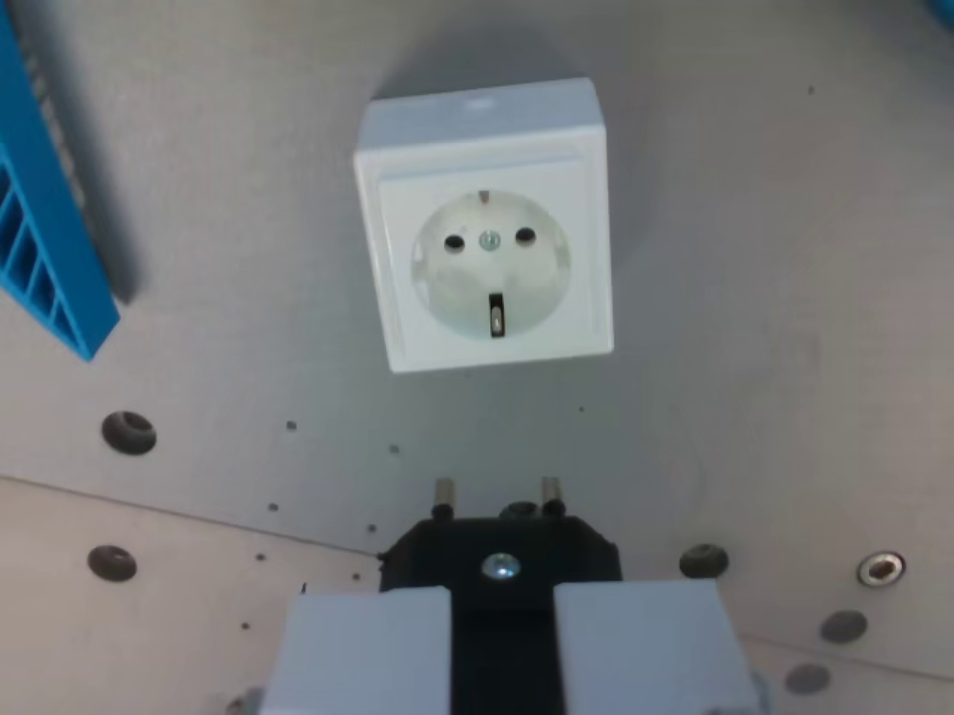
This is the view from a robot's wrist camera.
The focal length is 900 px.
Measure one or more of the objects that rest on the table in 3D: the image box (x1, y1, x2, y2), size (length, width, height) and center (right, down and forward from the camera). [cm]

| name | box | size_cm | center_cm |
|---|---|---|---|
| white power socket | [355, 79, 613, 372] | [6.2, 5.9, 5.2] | [0.4, -3.8, 24.7] |

